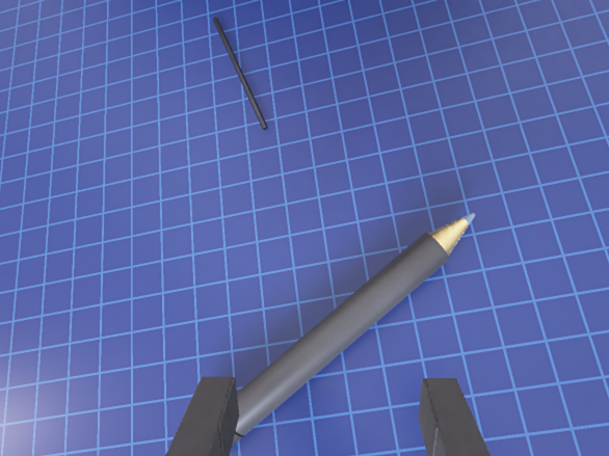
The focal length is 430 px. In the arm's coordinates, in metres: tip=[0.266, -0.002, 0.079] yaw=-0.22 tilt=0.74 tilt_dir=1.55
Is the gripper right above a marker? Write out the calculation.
Marker: pixel (345, 324)
Where the gripper would land if lowered vertically: (349, 392)
Gap right in the picture ≈ 0.000 m
Gap up in the picture ≈ 0.027 m
Picture right, in the arm's axes = (cos(yaw), sin(yaw)) = (cos(-0.22), sin(-0.22)) = (0.976, -0.218)
Picture up, in the arm's axes = (-sin(yaw), cos(yaw)) = (0.218, 0.976)
Move = gap right * picture right + gap up * picture up = 0.000 * (0.976, -0.218) + 0.027 * (0.218, 0.976) = (0.006, 0.026) m
New position = tip + move = (0.266, -0.002) + (0.006, 0.026) = (0.272, 0.024) m
Distance to move = sqrt(0.006^2 + 0.026^2) = 0.027 m
Lined up (within 0.02 m)? 0.027 >= 0.02, so no
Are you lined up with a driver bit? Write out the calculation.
Driver bit: pixel (240, 75)
Where the gripper would land if lowered vertically: (349, 392)
Gap right in the picture ≈ -0.058 m
Gap up in the picture ≈ 0.163 m
Picture right, in the arm's axes = (cos(yaw), sin(yaw)) = (cos(-0.22), sin(-0.22)) = (0.976, -0.218)
Picture up, in the arm's axes = (-sin(yaw), cos(yaw)) = (0.218, 0.976)
Move = gap right * picture right + gap up * picture up = -0.058 * (0.976, -0.218) + 0.163 * (0.218, 0.976) = (-0.021, 0.172) m
New position = tip + move = (0.266, -0.002) + (-0.021, 0.172) = (0.245, 0.170) m
Distance to move = sqrt((-0.021)^2 + 0.172^2) = 0.173 m
Lined up (within 0.02 m)? 0.173 >= 0.02, so no
